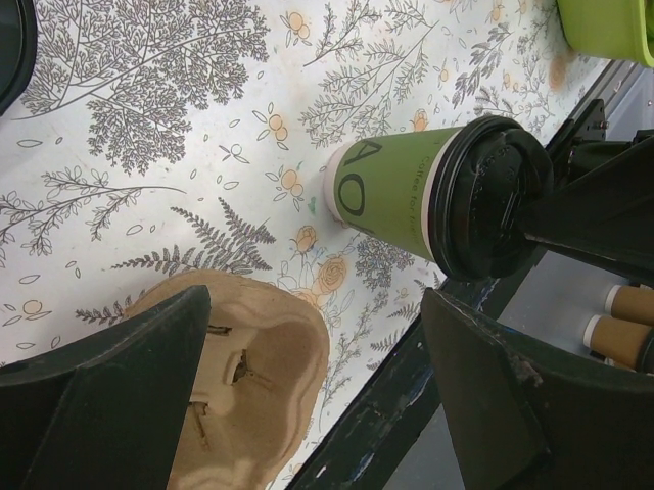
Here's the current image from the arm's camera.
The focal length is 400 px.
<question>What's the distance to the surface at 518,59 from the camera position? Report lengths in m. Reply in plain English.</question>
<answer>The surface at 518,59 lies at roughly 0.394m from the camera.</answer>
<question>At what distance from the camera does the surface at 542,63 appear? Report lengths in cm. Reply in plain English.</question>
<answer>From the lens, the surface at 542,63 is about 42.3cm away.</answer>
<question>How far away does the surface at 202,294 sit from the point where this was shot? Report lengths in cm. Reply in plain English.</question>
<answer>The surface at 202,294 appears at a camera distance of 14.6cm.</answer>
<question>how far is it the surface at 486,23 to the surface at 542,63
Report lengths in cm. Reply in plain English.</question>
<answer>The distance of the surface at 486,23 from the surface at 542,63 is about 11.4cm.</answer>
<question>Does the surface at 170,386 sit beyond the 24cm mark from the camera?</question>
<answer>no</answer>
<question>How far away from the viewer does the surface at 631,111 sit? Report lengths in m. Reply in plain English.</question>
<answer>The surface at 631,111 is at a depth of 0.610m.</answer>
